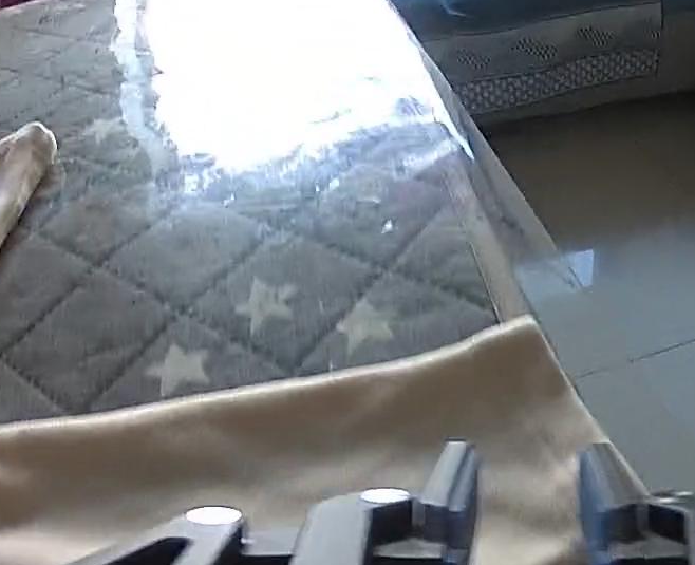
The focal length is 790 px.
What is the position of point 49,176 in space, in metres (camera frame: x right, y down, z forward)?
(-0.153, -0.051, 0.375)

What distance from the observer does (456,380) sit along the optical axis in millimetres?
229

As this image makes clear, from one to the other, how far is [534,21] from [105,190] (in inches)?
50.11

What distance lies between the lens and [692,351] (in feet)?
3.638

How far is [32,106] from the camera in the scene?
0.441 m

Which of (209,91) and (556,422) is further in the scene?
(209,91)

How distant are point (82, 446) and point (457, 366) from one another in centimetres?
11.7

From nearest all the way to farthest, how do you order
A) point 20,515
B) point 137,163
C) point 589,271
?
point 20,515, point 137,163, point 589,271

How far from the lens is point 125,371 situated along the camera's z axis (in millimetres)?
265

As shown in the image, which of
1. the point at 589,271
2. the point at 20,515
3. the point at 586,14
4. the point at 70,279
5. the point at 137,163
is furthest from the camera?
the point at 586,14

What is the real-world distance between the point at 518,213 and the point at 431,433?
0.392ft

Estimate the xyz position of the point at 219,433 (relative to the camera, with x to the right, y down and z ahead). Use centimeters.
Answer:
(-3.9, 4.4, 23.0)

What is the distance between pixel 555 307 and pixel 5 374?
200 mm

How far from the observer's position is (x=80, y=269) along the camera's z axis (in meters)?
0.310

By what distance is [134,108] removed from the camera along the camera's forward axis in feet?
1.369

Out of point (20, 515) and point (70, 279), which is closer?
point (20, 515)

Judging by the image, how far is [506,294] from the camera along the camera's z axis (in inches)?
10.57

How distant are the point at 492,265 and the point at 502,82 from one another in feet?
4.288

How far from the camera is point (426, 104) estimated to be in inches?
14.99

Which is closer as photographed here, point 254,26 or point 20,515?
point 20,515

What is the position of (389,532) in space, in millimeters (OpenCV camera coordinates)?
(4, 31, 95)

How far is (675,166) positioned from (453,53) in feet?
1.661

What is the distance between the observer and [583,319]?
10.17 inches
